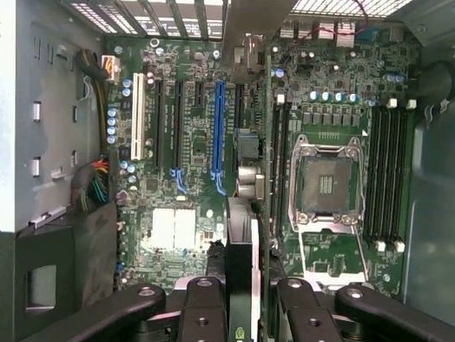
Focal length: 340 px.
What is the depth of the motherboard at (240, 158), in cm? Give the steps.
True size ≈ 30.6 cm
Endpoints: (118, 155), (409, 163)
Size in pixels = √((409 − 118)² + (163 − 155)²) = 291 px
Depth = focal length × true size / size in pixels = 340 × 30.6 / 291 = 35.8 cm
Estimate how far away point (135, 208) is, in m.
0.360
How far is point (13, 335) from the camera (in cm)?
21.6
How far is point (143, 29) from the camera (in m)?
0.322
